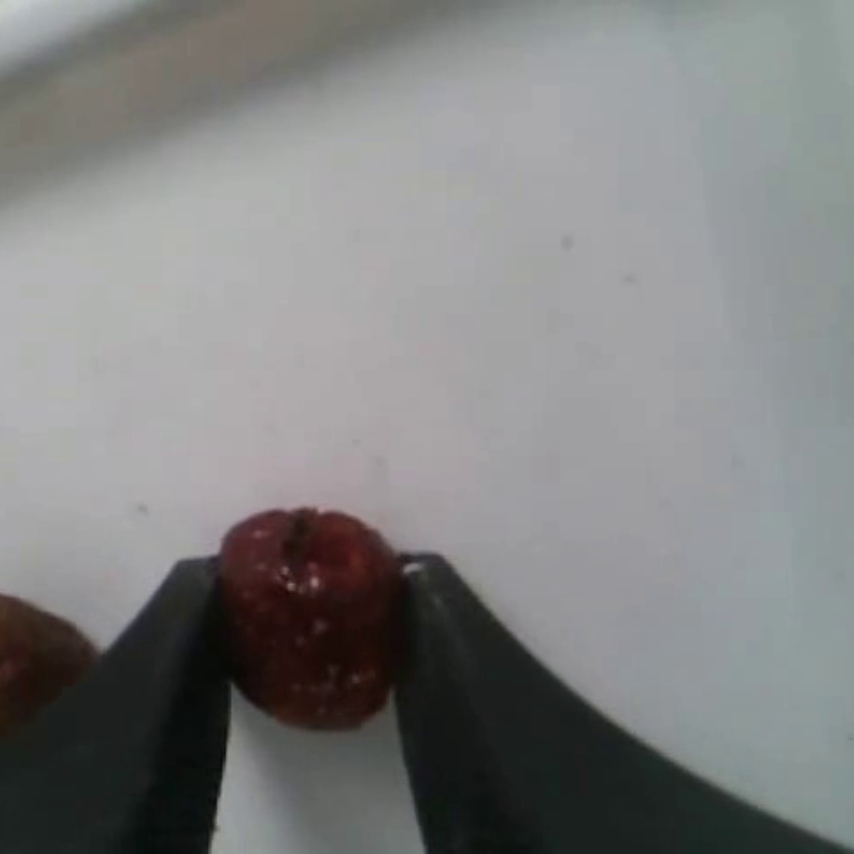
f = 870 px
**I'd like to know the width of the dark reddish-brown date near (310, 579). Answer in millimeters.**
21

**i need the depth for the dark reddish-brown date near (310, 579)
Answer in millimeters.**
104

